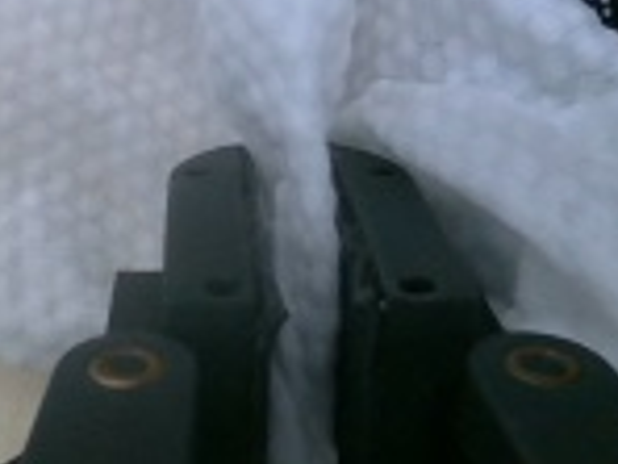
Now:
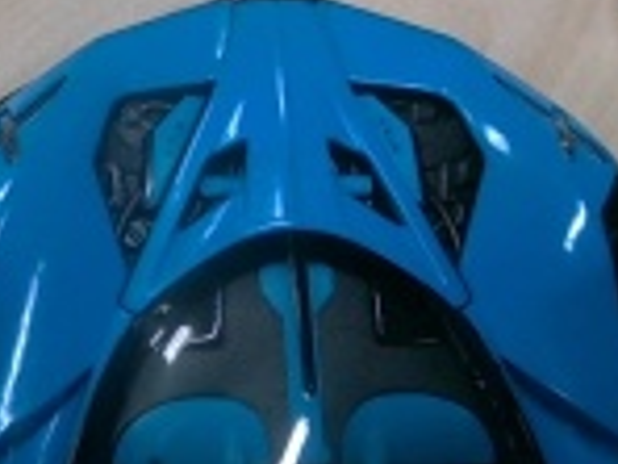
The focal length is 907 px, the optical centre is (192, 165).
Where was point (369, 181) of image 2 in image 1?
moved
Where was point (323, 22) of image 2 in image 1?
out of view
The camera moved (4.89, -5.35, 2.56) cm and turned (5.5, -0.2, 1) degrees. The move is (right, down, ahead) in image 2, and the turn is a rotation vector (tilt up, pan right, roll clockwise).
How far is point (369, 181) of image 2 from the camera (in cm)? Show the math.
In image 1: it moved, so can't triangulate
Estimated depth ≈ 7.8 cm
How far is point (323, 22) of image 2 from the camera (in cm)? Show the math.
In image 1: out of view, so can't triangulate
Estimated depth ≈ 8.6 cm
